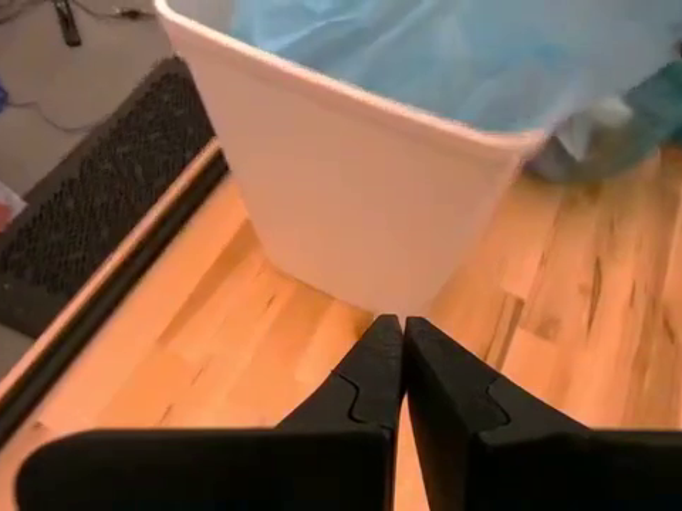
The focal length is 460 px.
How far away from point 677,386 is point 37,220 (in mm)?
934

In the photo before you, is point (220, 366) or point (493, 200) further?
point (220, 366)

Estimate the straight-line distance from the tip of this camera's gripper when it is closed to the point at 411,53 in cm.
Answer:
15.9

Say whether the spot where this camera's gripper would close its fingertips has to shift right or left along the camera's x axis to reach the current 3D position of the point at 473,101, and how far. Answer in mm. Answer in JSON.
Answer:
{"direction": "right", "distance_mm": 46}

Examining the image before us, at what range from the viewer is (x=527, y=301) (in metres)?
0.474

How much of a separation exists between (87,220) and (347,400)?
0.850 m

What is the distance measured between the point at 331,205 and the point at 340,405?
0.258 meters

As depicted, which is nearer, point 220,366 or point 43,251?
point 220,366

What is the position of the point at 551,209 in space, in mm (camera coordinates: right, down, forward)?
(249, -54, 530)

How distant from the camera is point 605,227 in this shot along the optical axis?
0.520 metres

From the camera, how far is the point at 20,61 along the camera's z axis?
70.82 inches

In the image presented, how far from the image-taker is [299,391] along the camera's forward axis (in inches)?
16.82

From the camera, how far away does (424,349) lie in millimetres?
85

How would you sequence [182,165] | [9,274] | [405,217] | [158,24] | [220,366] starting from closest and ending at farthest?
[405,217] → [220,366] → [9,274] → [182,165] → [158,24]

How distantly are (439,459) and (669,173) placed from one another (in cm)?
64.4

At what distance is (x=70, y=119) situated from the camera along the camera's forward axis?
1661 mm

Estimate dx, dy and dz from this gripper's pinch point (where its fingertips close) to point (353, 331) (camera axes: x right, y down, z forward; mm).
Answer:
(-4, 55, 347)

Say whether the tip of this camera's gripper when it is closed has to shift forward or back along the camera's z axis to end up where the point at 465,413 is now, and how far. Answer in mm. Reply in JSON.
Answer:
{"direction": "back", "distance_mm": 45}

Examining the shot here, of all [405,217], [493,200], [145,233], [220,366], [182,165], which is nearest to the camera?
[493,200]

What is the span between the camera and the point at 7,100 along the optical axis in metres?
1.703

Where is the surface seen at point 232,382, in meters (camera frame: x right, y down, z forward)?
(-0.100, 0.118, 0.430)

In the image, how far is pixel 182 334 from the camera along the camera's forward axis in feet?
1.483

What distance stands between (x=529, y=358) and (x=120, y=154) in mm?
778

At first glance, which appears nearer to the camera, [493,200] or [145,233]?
[493,200]

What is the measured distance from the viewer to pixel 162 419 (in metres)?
0.414

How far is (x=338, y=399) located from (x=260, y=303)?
1.352 ft

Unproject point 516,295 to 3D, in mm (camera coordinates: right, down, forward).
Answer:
(186, 43, 477)
